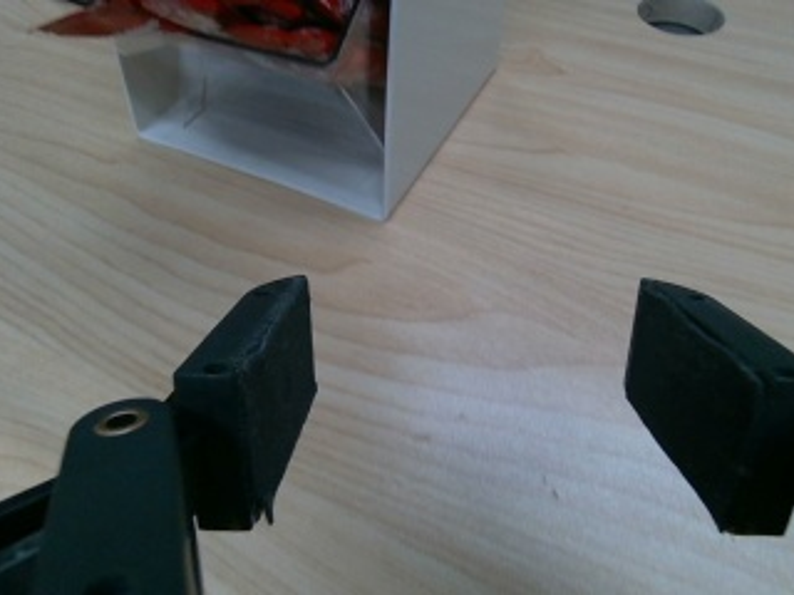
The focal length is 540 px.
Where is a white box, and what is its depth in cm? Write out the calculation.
Pixel: (274, 122)
Opposite edges: (152, 141), (469, 99)
Span in pixels = √((469 − 152)² + (141 − 99)²) = 320 px
Actual span ≈ 15.3 cm
Distance from the camera = focal length × actual span / span in pixels = 540 × 15.3 / 320 = 25.8 cm
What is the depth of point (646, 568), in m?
0.147
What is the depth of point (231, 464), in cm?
7.1
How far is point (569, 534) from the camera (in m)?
0.152
